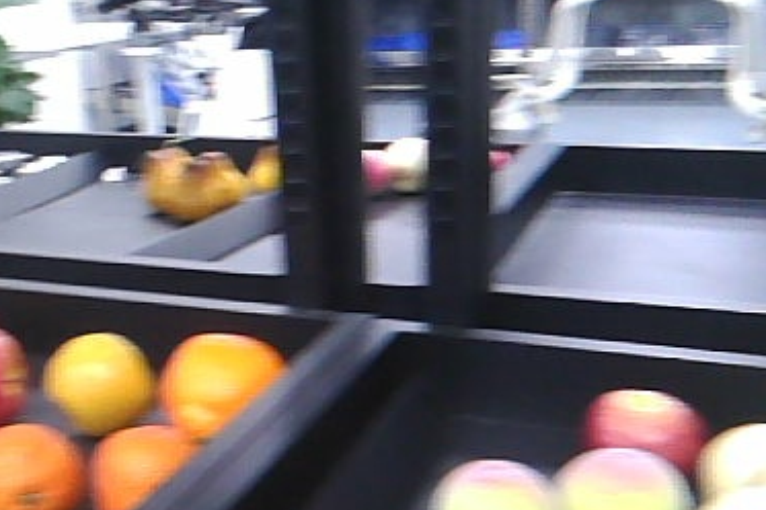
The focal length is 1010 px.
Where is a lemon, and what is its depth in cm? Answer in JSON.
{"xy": [99, 381], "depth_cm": 79.6}
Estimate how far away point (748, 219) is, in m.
1.344
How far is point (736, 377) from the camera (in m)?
0.746
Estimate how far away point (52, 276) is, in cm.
111.0
